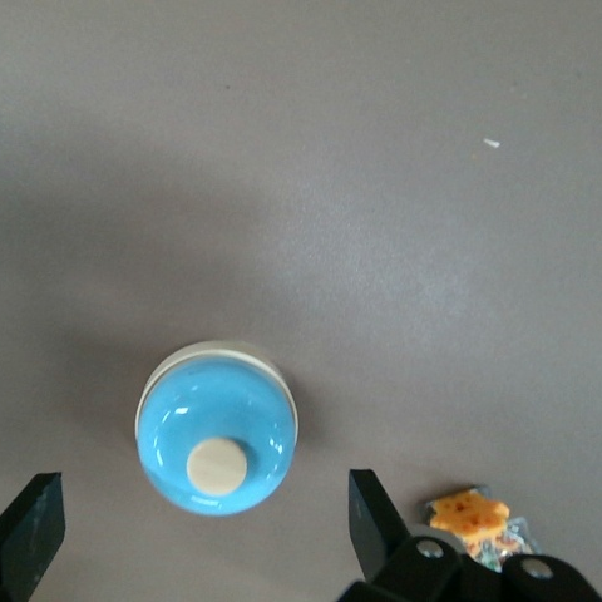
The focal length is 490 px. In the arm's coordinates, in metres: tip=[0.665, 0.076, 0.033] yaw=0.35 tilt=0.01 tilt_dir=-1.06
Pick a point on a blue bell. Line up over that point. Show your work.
Blue bell: pixel (217, 428)
Going straight down, the gripper lands at: (205, 479)
Error right in the picture ≈ 0.004 m
Error up in the picture ≈ 0.018 m
Picture right, in the arm's axes = (cos(yaw), sin(yaw)) = (cos(0.35), sin(0.35)) = (0.939, 0.343)
Picture up, in the arm's axes = (-sin(yaw), cos(yaw)) = (-0.343, 0.939)
Move = error right × picture right + error up × picture up = 0.004 × (0.939, 0.343) + 0.018 × (-0.343, 0.939) = (-0.002, 0.018) m
New position = tip + move = (0.665, 0.076) + (-0.002, 0.018) = (0.663, 0.094) m
Length of the move = √((-0.002)² + 0.018²) = 0.018 m
Lined up to begin with (within 0.02 m)? 0.018 < 0.02, so yes
